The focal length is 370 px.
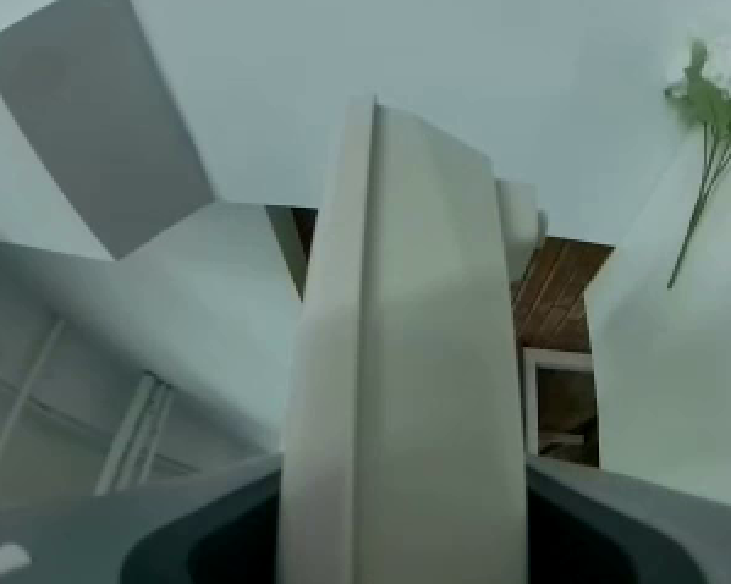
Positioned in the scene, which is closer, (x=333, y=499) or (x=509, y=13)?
(x=333, y=499)

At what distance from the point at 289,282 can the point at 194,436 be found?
2613 mm

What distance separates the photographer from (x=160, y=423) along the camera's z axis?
2139mm

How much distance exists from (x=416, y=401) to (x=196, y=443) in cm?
336.5

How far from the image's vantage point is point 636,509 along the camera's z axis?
5.7 cm

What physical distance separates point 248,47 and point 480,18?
0.848 ft

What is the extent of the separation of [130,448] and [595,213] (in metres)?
2.51

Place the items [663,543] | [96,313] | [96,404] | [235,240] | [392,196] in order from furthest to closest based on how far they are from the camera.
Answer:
[96,404] → [96,313] → [235,240] → [392,196] → [663,543]

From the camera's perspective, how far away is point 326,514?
0.07 meters

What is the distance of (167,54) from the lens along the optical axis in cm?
39.8

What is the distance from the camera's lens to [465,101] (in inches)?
14.55

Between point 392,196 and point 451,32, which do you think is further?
point 451,32

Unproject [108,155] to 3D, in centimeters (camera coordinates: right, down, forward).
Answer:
(-36.4, -18.4, 45.7)

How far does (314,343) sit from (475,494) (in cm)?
5.1

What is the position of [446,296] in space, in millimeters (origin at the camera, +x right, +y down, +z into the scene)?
(21, 1, 94)

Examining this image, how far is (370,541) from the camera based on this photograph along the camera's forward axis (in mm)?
69

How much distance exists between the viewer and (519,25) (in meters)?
0.28

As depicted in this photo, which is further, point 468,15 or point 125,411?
point 125,411

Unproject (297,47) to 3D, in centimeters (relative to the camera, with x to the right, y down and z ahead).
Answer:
(-8.2, -26.7, 36.3)

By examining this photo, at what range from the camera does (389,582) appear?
0.218 feet

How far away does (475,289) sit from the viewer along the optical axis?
0.10 m

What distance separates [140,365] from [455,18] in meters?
2.19

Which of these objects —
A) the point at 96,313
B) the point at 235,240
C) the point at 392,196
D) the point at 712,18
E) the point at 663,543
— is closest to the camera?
the point at 663,543
